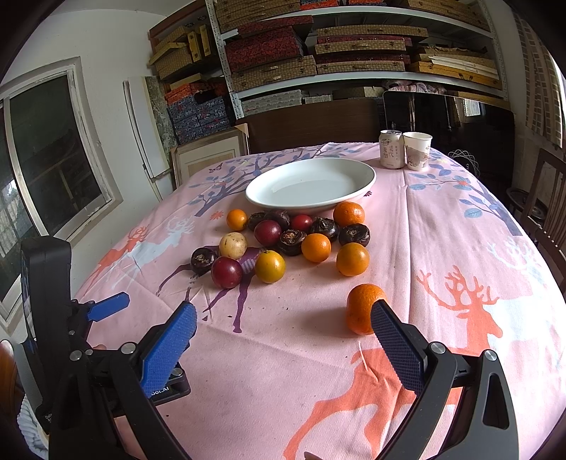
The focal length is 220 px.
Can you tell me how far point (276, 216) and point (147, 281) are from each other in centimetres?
23.9

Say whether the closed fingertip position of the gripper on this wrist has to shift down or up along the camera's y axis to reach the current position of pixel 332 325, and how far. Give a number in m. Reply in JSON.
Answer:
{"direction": "down", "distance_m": 0.043}

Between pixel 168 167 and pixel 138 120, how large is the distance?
0.480 meters

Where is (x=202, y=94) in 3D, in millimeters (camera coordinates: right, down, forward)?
(-637, -1136, 1322)

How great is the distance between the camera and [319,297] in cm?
22.8

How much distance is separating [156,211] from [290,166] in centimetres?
38.1

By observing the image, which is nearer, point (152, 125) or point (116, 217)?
point (116, 217)

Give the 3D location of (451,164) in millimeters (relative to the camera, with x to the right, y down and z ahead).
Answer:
(432, -199, 414)

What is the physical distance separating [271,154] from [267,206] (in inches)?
17.73

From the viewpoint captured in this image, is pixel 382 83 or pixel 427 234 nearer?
pixel 427 234

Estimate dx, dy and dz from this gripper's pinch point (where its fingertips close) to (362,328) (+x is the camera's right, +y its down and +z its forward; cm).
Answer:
(6.4, 3.6, 3.3)

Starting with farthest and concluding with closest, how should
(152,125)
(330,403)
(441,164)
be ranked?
(152,125) → (441,164) → (330,403)

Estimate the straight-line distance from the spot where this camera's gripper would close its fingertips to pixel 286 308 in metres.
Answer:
0.103

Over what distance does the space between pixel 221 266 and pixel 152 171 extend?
1508mm

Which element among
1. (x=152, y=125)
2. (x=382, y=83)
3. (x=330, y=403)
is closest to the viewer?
(x=330, y=403)

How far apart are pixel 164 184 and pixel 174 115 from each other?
57.4 centimetres

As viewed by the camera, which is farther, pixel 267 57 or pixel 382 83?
pixel 382 83

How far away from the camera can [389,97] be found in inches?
34.70

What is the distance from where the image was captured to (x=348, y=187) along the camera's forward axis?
40.9cm

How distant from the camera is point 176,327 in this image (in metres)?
0.087

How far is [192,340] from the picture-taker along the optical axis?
0.205 metres

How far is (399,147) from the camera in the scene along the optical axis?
42.7 centimetres

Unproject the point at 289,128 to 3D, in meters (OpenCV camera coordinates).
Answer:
(0.031, -0.694, 1.213)

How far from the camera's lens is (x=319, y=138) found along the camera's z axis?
1.199 metres

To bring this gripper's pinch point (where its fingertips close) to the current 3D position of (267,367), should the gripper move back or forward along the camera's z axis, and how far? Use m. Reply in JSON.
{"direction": "forward", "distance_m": 0.039}

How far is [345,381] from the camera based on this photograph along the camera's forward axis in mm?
144

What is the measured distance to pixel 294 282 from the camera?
0.255 meters
